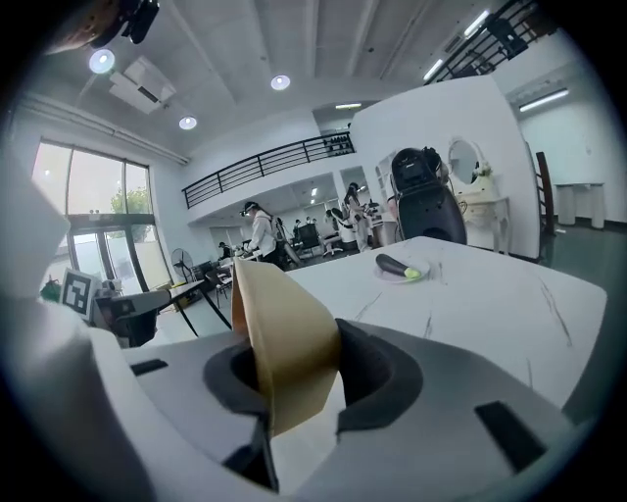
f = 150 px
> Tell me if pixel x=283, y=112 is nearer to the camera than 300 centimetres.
no
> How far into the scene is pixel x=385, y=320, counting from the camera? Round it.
approximately 21 centimetres
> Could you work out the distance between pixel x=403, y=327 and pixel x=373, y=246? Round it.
approximately 342 centimetres
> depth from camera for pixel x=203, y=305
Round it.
approximately 252 centimetres
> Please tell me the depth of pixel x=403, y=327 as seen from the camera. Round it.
approximately 18 centimetres
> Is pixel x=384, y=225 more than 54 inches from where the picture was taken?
yes
